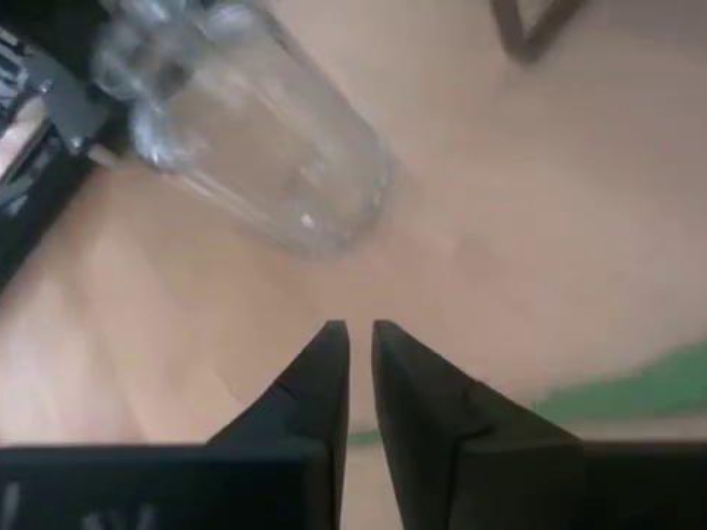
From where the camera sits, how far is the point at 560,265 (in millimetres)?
146

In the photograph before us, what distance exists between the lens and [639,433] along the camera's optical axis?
122mm

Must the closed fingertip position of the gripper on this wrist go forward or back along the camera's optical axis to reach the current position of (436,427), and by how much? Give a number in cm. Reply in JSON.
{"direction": "back", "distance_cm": 4.6}

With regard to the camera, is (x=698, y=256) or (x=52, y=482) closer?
(x=52, y=482)

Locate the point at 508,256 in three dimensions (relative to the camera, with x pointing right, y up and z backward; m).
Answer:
(0.049, 0.003, -0.155)

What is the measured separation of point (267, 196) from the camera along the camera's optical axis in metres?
0.16

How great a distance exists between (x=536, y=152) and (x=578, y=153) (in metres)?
0.01

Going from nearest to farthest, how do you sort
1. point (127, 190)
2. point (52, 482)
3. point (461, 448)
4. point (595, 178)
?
point (52, 482), point (461, 448), point (595, 178), point (127, 190)

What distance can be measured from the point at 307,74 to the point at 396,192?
0.06m

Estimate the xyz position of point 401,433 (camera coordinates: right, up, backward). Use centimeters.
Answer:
(0.8, -3.0, -8.4)

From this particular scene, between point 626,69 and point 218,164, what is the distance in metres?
0.14

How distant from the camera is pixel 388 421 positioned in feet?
0.31

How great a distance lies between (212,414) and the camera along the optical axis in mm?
190

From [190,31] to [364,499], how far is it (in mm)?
147

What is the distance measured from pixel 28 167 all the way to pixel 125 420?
0.22m

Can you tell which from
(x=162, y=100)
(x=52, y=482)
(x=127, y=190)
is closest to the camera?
(x=52, y=482)

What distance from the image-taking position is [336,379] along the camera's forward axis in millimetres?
75

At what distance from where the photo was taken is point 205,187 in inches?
6.01

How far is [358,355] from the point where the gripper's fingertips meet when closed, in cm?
6.0

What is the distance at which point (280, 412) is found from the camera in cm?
6.4

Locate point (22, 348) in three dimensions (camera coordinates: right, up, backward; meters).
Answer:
(-0.207, -0.052, -0.282)

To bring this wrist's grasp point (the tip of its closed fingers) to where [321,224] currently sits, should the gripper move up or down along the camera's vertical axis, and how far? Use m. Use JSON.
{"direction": "up", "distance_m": 0.034}

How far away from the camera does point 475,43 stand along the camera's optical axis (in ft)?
0.63

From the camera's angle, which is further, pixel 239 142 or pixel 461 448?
pixel 239 142

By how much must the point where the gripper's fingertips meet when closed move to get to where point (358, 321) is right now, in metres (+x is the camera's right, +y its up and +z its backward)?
(-0.002, -0.002, -0.063)

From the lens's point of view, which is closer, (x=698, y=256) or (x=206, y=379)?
(x=698, y=256)

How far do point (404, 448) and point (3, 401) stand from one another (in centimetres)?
29.4
